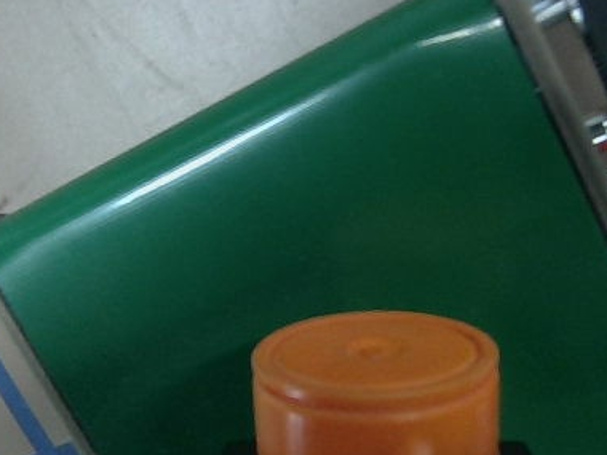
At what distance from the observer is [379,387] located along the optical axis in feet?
0.412

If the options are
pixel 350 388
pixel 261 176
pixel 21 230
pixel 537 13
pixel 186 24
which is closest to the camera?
pixel 350 388

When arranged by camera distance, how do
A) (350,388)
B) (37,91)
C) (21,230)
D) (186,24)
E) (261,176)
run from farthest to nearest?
(37,91), (186,24), (21,230), (261,176), (350,388)

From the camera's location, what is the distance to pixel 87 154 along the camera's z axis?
26.9 centimetres

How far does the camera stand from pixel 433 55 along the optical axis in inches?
6.29

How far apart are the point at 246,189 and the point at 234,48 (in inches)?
3.21

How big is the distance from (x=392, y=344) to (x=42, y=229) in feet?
0.342

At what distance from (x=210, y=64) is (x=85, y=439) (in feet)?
0.406

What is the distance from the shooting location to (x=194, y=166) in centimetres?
18.1

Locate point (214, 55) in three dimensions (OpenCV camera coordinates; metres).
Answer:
(-0.029, -0.057, 0.246)

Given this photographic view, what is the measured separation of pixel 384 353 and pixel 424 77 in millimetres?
62

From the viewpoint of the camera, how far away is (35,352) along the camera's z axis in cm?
20.8

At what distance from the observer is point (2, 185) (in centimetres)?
28.2

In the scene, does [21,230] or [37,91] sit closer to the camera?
[21,230]

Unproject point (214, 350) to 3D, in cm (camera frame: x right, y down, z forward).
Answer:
(-2.3, 3.2, 19.4)

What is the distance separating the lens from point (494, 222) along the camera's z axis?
16.7 cm

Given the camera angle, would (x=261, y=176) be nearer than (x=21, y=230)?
Yes

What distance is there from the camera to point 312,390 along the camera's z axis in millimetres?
127

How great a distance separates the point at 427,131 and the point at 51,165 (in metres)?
0.162

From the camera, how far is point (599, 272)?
0.165m

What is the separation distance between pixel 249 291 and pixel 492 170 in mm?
67

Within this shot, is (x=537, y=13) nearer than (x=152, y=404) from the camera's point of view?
Yes

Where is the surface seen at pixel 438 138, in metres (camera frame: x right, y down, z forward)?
(0.030, -0.020, 0.165)
